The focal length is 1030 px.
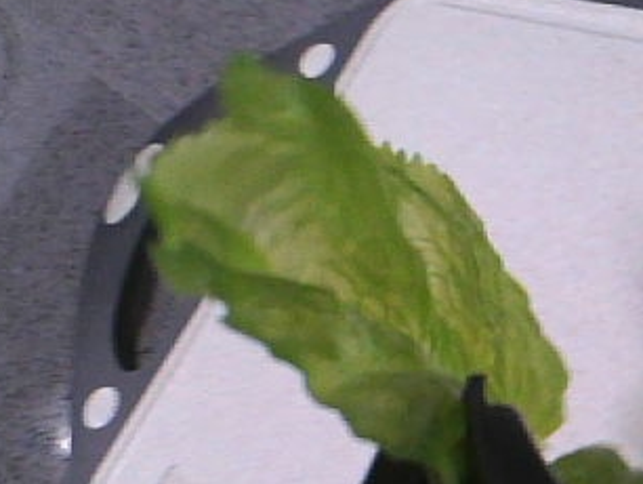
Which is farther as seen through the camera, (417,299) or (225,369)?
(225,369)

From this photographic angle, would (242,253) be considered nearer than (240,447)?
Yes

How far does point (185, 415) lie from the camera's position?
345 mm

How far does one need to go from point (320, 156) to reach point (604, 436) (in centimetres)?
14.9

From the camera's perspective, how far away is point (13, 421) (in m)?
0.414

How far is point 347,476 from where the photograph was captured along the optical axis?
291 millimetres

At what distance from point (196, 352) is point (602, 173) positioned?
0.497 feet

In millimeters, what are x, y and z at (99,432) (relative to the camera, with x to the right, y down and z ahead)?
(-74, 64, 366)

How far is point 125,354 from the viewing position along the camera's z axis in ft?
1.255

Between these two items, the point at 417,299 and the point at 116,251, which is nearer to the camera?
the point at 417,299

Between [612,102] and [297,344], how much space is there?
0.655 ft

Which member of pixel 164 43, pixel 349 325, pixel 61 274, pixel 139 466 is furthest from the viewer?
pixel 164 43

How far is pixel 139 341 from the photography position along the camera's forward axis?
38.0cm

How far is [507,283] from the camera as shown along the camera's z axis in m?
0.141

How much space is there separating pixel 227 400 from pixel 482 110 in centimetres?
12.2

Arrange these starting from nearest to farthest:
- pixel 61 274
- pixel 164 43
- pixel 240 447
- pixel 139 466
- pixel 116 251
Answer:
pixel 240 447, pixel 139 466, pixel 116 251, pixel 61 274, pixel 164 43

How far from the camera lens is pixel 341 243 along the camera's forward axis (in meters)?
0.125

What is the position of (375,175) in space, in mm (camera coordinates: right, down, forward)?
(7, -8, 130)

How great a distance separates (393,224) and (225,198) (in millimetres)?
21

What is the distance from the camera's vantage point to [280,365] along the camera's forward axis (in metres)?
0.328

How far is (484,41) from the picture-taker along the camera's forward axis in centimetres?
33.6

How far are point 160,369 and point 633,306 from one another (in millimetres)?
172

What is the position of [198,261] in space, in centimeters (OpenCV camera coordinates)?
(-1.4, 0.2, 12.5)
